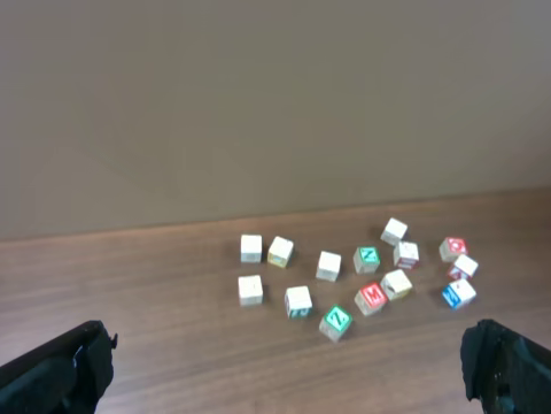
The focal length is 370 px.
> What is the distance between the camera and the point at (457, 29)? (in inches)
17.5 inches or so.
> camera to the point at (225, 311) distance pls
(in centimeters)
Looks like 51.7 centimeters.
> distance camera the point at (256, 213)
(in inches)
24.9 inches or so.
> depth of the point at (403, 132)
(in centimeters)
Maybe 56.1 centimeters.
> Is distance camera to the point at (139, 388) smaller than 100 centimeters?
Yes.
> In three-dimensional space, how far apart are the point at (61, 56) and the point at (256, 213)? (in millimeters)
The distance is about 349 millimeters.
